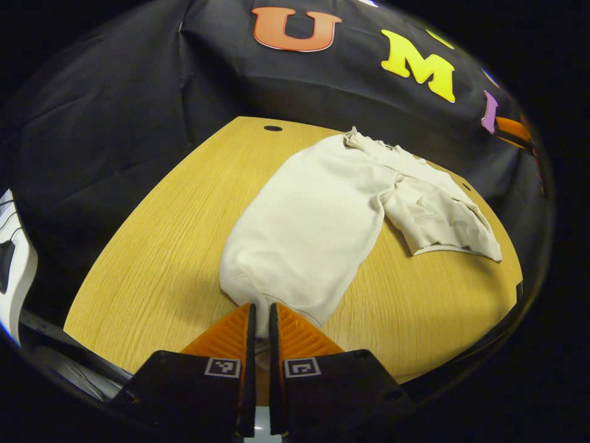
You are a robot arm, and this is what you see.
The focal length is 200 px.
<question>closest to cam between pixel 335,179 and pixel 286,296?</question>
<answer>Pixel 286,296.</answer>
<question>closest to cam between pixel 362,260 and pixel 235,253?</question>
<answer>Pixel 235,253.</answer>
<question>closest to cam between pixel 276,297 and pixel 332,253?</question>
<answer>Pixel 276,297.</answer>
